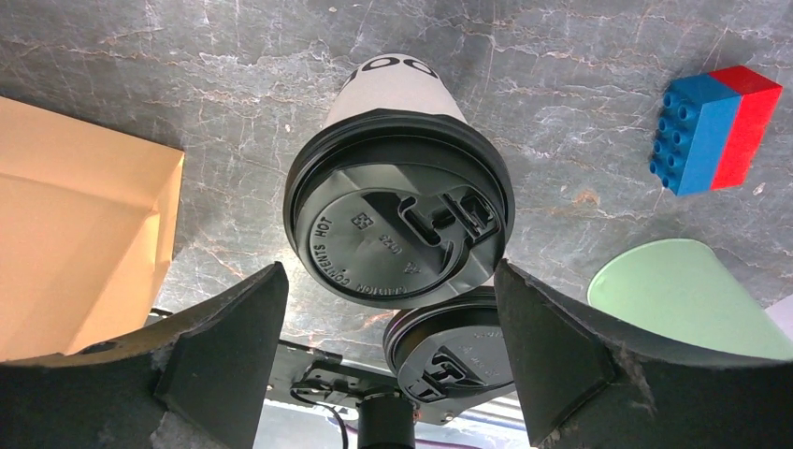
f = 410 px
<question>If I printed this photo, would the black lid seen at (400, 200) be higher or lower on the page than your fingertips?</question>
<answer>higher</answer>
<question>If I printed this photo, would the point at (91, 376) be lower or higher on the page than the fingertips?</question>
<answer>lower</answer>
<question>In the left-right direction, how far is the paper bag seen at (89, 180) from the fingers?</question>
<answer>6.4 inches to the left</answer>
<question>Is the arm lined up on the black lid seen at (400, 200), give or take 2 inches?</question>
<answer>yes</answer>
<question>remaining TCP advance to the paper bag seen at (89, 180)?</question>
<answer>~2.9 inches</answer>
